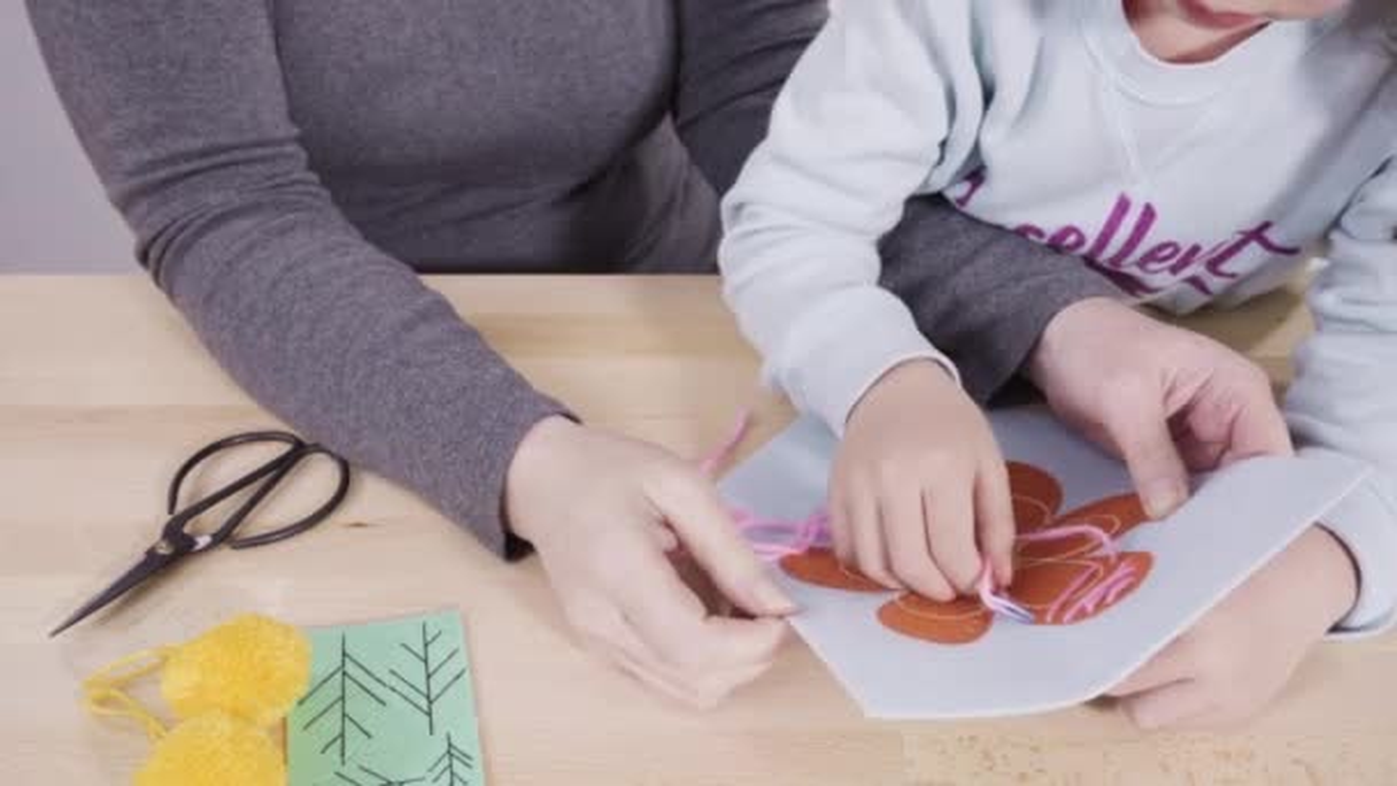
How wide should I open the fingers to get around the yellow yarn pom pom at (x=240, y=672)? 6.5 cm
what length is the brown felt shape 15.6 cm
